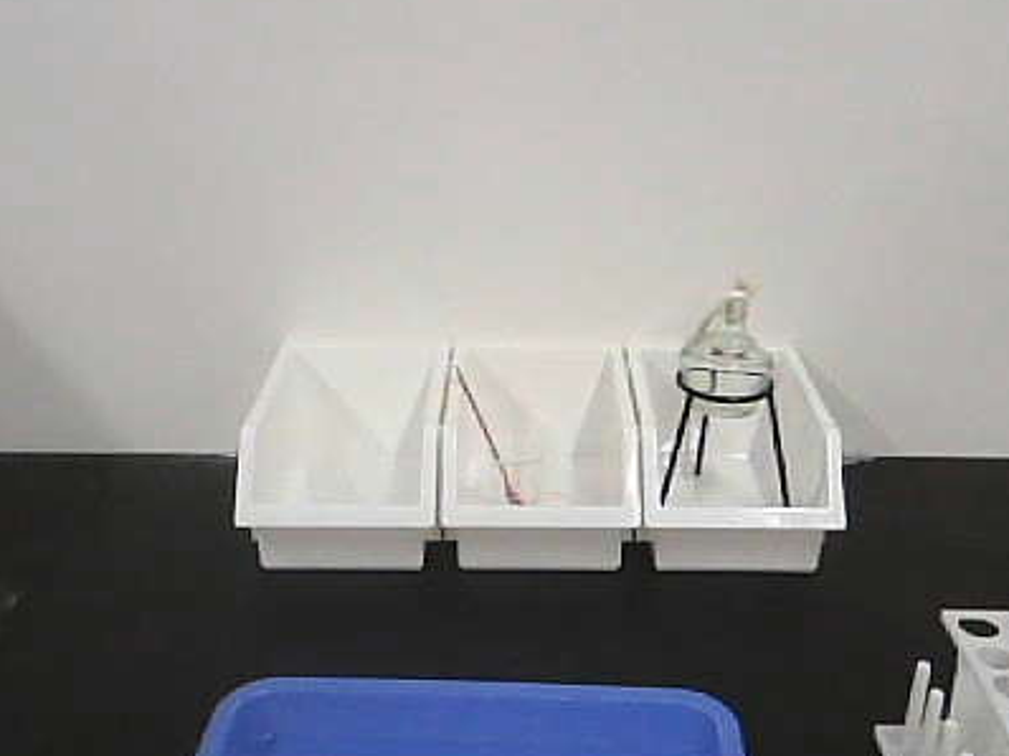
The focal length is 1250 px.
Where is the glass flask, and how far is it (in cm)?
(728, 364), 101.8 cm
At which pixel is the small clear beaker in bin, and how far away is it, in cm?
(498, 475), 111.4 cm
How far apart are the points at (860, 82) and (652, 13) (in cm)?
18.6
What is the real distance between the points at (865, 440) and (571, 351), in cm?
29.2
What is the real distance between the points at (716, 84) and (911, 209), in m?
0.206
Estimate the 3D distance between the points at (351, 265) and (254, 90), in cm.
16.7
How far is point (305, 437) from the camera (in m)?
1.160
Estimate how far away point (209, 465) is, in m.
1.178
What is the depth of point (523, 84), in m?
1.046
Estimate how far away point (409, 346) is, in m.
1.138
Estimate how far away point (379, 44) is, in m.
1.036
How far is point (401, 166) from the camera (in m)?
1.075
